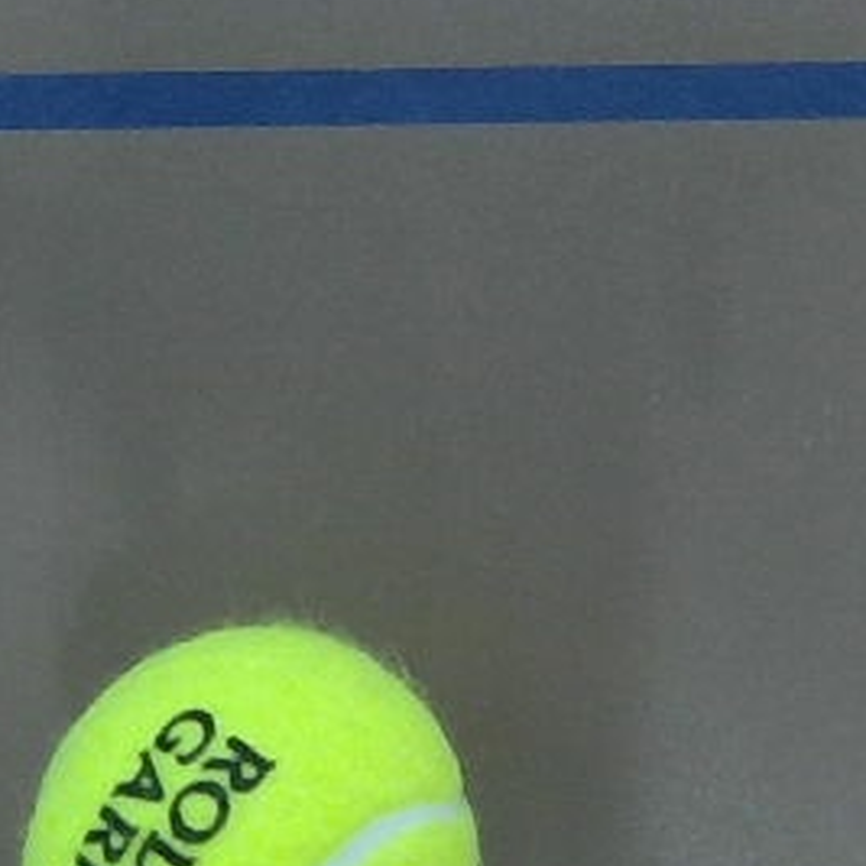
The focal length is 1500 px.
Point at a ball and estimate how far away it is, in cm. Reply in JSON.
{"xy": [248, 861], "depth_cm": 20.0}
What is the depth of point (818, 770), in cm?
26.4
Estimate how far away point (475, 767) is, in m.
0.27
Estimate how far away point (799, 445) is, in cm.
26.6
